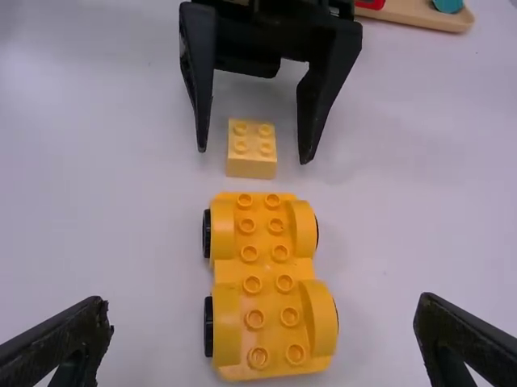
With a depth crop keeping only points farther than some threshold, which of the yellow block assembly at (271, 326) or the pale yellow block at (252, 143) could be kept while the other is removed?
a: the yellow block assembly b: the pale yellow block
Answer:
b
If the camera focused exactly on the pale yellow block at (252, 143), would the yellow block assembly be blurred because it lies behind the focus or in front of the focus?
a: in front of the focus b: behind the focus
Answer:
a
